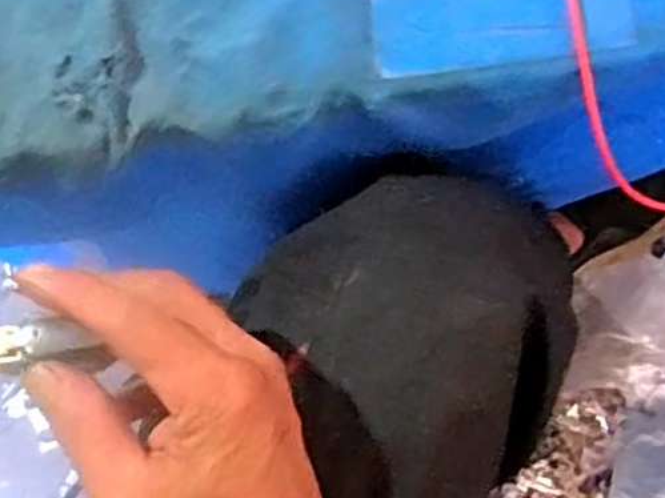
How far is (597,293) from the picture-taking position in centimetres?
87.9

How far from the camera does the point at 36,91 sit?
35.6 cm

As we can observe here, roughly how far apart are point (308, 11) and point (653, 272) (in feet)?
2.04

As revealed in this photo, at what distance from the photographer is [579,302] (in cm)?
89.1

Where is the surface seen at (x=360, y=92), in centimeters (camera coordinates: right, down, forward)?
(1.2, -6.7, 35.3)

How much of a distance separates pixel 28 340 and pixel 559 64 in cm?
24.2

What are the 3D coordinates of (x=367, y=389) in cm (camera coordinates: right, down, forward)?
(1.5, 6.1, 36.0)

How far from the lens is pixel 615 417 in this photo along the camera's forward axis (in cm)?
89.1

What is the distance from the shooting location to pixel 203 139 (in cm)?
35.6

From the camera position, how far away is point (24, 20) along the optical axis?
0.36 meters

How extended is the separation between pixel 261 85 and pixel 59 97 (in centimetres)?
8.5

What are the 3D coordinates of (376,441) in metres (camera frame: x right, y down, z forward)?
(0.019, 0.083, 0.358)

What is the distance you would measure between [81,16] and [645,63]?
24.6 cm

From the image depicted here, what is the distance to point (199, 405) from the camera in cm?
29.5

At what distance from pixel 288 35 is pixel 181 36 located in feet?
0.15

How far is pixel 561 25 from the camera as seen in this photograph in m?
0.35

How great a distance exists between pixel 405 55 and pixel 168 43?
10.2cm
